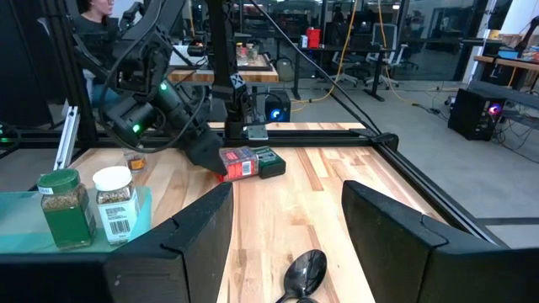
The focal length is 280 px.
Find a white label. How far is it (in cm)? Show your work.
Position in the image: (119, 213)
Edge pixels: (102, 225), (139, 211)
Size in the image = sqrt((139 - 102)^2 + (225 - 211)^2) = 40 px
Real size ≈ 5.4 cm
Distance from the camera = focal length * real size / size in the image = 280 * 5.4 / 40 = 37.8 cm
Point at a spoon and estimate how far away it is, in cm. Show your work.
Position in the image: (306, 273)
Edge pixels: (286, 272), (320, 283)
Size in the image = sqrt((320 - 286)^2 + (283 - 272)^2) = 36 px
Real size ≈ 4.4 cm
Distance from the camera = focal length * real size / size in the image = 280 * 4.4 / 36 = 34.2 cm
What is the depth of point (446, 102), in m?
3.883
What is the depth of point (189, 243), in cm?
6.1
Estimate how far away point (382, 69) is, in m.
4.842
